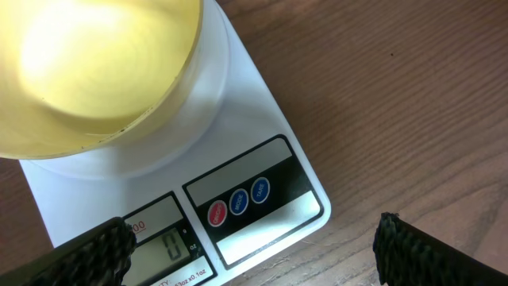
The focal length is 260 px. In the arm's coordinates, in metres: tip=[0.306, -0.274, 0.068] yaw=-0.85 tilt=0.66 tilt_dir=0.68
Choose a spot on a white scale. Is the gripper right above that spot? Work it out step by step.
White scale: at (247, 136)
Where the gripper would land: (251, 220)
Error right in the image ≈ -0.003 m
Error up in the image ≈ 0.049 m
Image right, in the arm's axes = (cos(yaw), sin(yaw)) = (cos(-0.85), sin(-0.85)) = (0.660, -0.751)
Image up, in the arm's axes = (-sin(yaw), cos(yaw)) = (0.751, 0.660)
Move = error right × image right + error up × image up = -0.003 × (0.660, -0.751) + 0.049 × (0.751, 0.660) = (0.035, 0.035) m
Target = tip + move = (0.306, -0.274) + (0.035, 0.035) = (0.341, -0.239) m
Distance to move = √(0.035² + 0.035²) = 0.049 m
Lined up (within 0.02 m)? 0.049 ≥ 0.02, so no
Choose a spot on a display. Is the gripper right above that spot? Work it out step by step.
Display: at (163, 246)
Where the gripper would land: (251, 220)
Error right in the image ≈ -0.051 m
Error up in the image ≈ -0.015 m
Image right, in the arm's axes = (cos(yaw), sin(yaw)) = (cos(-0.85), sin(-0.85)) = (0.660, -0.751)
Image up, in the arm's axes = (-sin(yaw), cos(yaw)) = (0.751, 0.660)
Move = error right × image right + error up × image up = -0.051 × (0.660, -0.751) + (-0.015) × (0.751, 0.660) = (-0.045, 0.028) m
Target = tip + move = (0.306, -0.274) + (-0.045, 0.028) = (0.261, -0.246) m
Distance to move = √((-0.045)² + 0.028²) = 0.053 m
Lined up (within 0.02 m)? 0.053 ≥ 0.02, so no
